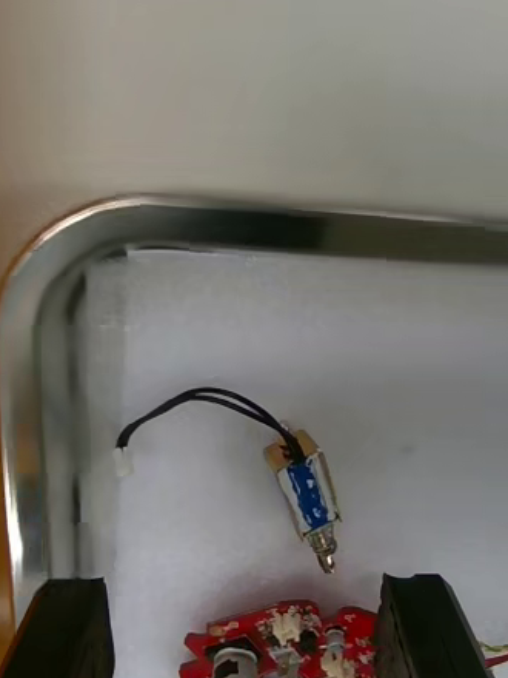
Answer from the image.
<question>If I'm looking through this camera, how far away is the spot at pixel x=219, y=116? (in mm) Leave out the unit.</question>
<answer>161</answer>
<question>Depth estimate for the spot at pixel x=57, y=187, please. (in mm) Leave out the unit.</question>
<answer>164</answer>
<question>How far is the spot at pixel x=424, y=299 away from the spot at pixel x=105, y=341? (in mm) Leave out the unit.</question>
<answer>97</answer>
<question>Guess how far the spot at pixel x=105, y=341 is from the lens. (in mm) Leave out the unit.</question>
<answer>179</answer>
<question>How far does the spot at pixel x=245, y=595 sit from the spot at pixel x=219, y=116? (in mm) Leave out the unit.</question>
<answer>167</answer>
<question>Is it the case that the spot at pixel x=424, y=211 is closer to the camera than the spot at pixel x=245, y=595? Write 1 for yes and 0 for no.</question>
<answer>1</answer>
